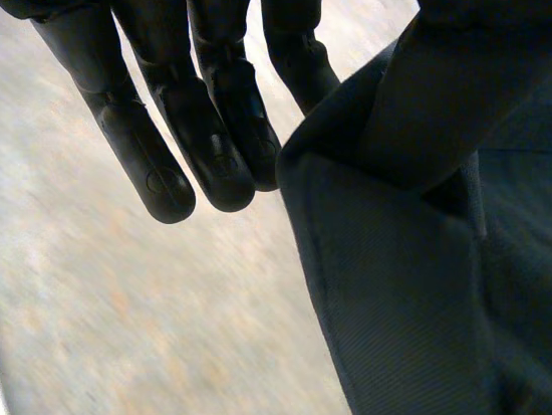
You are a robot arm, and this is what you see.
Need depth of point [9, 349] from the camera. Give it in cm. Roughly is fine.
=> 65 cm
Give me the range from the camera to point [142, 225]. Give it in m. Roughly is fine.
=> 0.73 m
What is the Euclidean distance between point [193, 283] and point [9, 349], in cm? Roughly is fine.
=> 32 cm
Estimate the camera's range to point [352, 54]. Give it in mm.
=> 860 mm
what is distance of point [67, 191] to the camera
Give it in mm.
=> 747 mm
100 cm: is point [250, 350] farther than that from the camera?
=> no
